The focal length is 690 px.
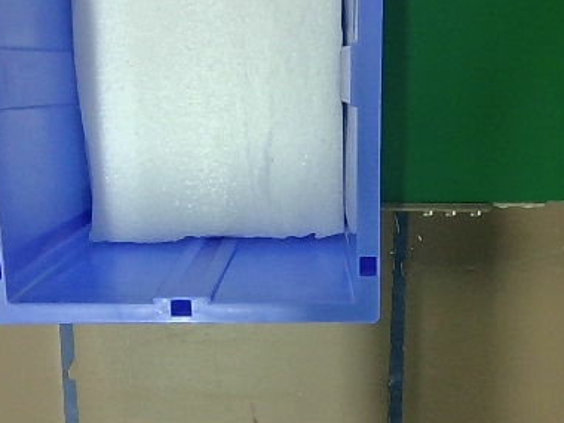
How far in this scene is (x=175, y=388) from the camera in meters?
0.505

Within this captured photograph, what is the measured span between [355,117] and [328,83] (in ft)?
0.289

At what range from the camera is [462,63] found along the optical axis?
0.379m

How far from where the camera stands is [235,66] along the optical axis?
41.5cm

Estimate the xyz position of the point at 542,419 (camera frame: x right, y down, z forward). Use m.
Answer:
(0.190, 0.152, 0.498)

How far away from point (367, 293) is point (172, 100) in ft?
0.569

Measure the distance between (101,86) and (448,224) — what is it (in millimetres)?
246

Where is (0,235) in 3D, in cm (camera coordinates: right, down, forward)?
(-13.9, 1.2, 34.5)

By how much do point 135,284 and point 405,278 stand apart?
0.197 metres

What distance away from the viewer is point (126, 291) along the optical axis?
1.202 ft

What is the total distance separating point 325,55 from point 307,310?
0.158 metres

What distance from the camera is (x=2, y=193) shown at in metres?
0.347

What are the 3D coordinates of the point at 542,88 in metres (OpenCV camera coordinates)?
(0.146, -0.069, 0.379)

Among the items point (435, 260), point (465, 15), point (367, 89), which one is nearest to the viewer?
point (367, 89)

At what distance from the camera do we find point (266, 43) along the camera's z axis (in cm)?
41.1

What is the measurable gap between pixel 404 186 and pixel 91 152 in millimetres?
192

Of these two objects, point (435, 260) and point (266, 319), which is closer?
point (266, 319)

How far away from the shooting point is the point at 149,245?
435 mm

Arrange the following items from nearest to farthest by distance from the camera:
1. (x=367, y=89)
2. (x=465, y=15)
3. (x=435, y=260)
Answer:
1. (x=367, y=89)
2. (x=465, y=15)
3. (x=435, y=260)

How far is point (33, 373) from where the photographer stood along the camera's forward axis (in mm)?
507

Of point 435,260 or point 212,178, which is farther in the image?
point 435,260

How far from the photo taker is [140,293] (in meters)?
0.364
